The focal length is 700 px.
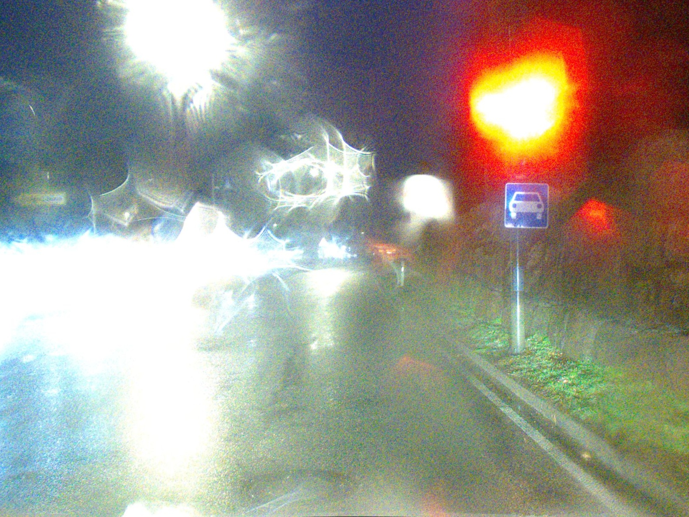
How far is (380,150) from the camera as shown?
24.5m

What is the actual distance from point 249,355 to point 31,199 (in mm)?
11354

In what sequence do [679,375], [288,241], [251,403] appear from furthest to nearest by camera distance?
[288,241] → [251,403] → [679,375]

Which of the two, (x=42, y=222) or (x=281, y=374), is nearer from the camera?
(x=281, y=374)

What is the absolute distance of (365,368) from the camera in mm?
9340

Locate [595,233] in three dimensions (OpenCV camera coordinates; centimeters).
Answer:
(347, -33, 955)

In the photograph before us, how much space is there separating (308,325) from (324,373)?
613 cm

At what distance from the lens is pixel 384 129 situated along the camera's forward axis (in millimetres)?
24294

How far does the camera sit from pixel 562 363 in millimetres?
8626

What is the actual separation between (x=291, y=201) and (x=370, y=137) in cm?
4648

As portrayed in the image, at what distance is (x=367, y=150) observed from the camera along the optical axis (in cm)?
2459

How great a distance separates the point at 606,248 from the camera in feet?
30.7

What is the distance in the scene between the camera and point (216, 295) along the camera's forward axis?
24.9 meters

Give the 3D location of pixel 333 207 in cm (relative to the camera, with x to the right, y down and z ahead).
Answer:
(-107, -498, 7053)

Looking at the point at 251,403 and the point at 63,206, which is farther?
the point at 63,206

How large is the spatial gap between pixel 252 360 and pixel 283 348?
1164 millimetres

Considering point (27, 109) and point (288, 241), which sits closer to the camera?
point (27, 109)

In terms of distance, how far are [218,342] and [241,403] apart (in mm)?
4675

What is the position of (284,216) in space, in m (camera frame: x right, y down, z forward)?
(-6.05, -4.05, 70.46)

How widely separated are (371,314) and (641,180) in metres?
10.9

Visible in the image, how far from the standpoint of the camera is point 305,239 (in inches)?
2784

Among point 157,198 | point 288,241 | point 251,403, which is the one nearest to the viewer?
point 251,403

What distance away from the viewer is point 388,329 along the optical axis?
14.0 meters
